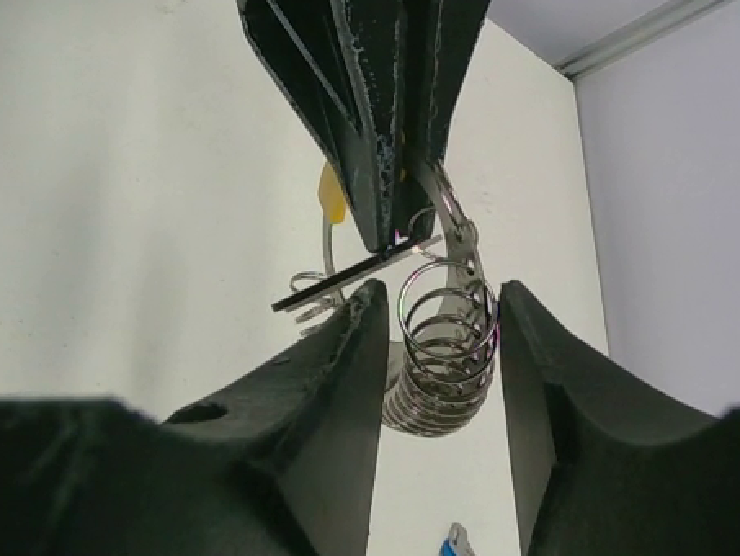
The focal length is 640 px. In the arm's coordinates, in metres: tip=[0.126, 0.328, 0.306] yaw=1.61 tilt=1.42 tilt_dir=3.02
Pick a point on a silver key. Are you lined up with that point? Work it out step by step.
Silver key: pixel (456, 538)
Where the gripper would land, going straight down: (443, 292)
Gap right in the picture ≈ 0.317 m
Gap up in the picture ≈ -0.054 m
Picture right, in the arm's axes = (cos(yaw), sin(yaw)) = (cos(1.61), sin(1.61)) = (-0.039, 0.999)
Picture up, in the arm's axes = (-sin(yaw), cos(yaw)) = (-0.999, -0.039)
Move = gap right · picture right + gap up · picture up = 0.317 · (-0.039, 0.999) + (-0.054) · (-0.999, -0.039) = (0.042, 0.319) m
Target = tip + move = (0.126, 0.328) + (0.042, 0.319) = (0.168, 0.647) m
Length of the move = √(0.042² + 0.319²) = 0.322 m
Lined up (within 0.02 m)? 0.322 ≥ 0.02, so no
